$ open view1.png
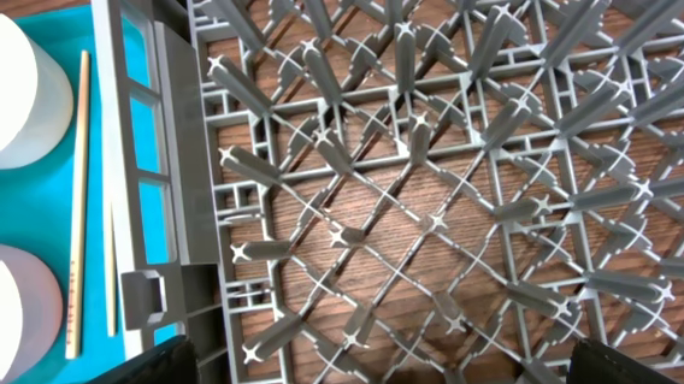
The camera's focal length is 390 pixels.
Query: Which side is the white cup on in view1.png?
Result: left
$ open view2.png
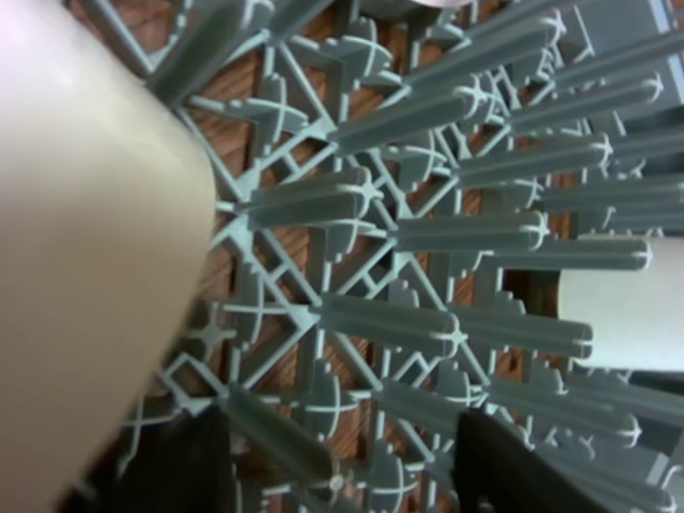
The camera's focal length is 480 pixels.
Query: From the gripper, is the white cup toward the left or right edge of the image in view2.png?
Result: right
